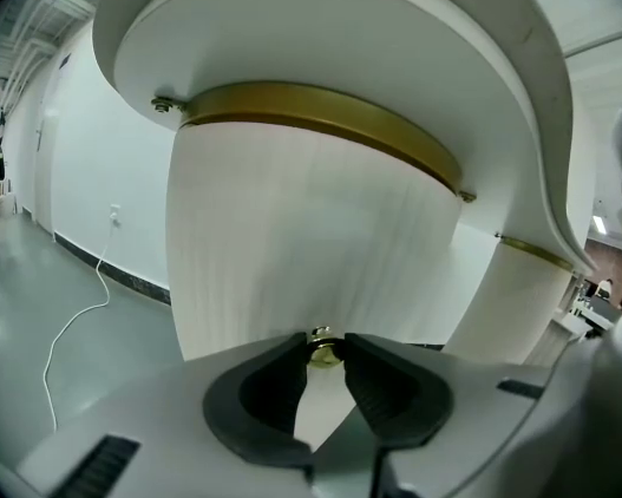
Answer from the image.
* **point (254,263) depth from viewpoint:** 94 mm
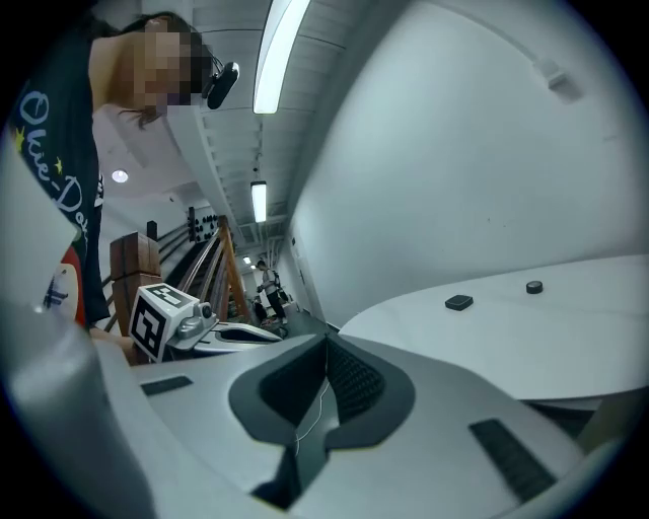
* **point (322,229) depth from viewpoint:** 1895 mm
